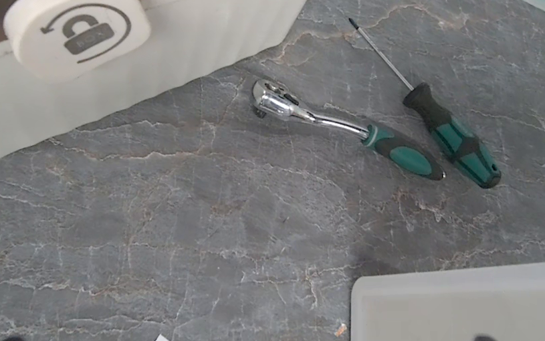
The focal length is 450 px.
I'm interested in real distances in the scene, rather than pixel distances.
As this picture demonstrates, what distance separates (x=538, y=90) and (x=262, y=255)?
0.956ft

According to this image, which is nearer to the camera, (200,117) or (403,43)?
(200,117)

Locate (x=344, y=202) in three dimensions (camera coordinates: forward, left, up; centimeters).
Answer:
(32.5, -5.0, -1.9)

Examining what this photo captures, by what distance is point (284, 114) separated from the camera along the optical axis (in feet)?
1.040

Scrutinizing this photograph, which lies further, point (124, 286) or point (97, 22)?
point (124, 286)

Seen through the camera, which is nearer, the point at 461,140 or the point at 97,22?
the point at 97,22

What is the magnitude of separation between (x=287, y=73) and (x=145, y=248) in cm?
15.9

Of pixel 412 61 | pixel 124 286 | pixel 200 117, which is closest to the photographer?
pixel 124 286

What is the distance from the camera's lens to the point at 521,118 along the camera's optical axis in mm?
395

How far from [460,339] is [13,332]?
0.229m

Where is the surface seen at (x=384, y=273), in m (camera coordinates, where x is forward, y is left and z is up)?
(0.320, -0.074, -0.062)

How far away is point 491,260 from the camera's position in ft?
1.134

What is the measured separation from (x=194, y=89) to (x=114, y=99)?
0.219 ft

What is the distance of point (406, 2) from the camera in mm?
398

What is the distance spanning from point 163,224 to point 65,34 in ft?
0.497

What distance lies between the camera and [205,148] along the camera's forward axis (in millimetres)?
308

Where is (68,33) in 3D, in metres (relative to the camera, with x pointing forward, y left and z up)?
(0.157, 0.076, 0.048)

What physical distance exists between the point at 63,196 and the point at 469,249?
281 millimetres

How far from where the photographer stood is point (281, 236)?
306 millimetres

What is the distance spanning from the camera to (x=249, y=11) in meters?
0.249

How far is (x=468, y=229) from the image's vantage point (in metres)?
0.348

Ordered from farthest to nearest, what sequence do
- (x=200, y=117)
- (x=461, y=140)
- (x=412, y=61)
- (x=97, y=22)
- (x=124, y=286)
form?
(x=412, y=61), (x=461, y=140), (x=200, y=117), (x=124, y=286), (x=97, y=22)

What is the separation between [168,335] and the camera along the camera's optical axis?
10.66 inches
